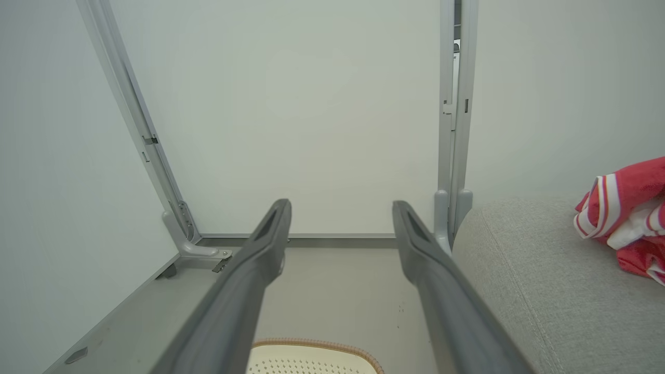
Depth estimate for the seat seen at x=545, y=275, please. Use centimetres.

30.8 centimeters.

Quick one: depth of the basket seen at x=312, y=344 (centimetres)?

47.4 centimeters.

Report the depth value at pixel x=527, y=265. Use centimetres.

33.3 centimeters.

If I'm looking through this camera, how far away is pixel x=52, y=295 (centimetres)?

58.5 centimeters.

